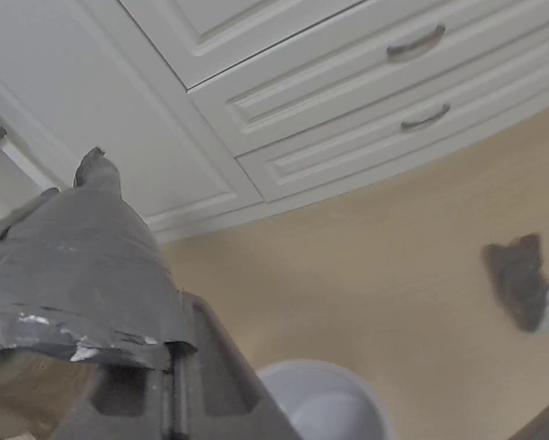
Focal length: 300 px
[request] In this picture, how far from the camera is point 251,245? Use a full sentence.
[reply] Seen from the camera, point 251,245 lies at a depth of 32.7 in.
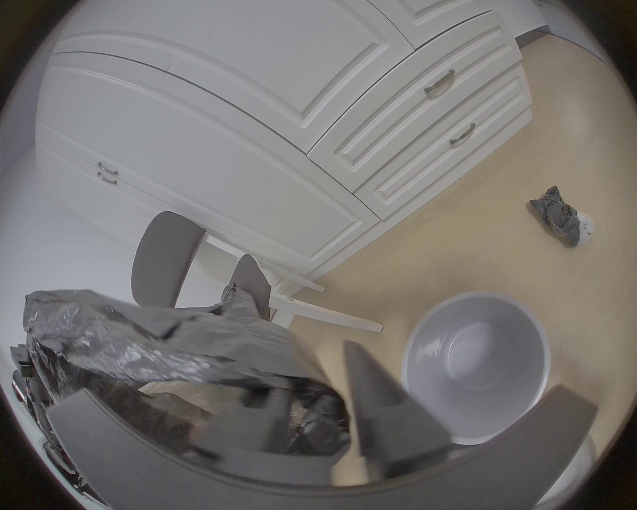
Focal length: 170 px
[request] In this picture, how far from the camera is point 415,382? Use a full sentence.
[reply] Seen from the camera, point 415,382 lies at a depth of 9.2 in.
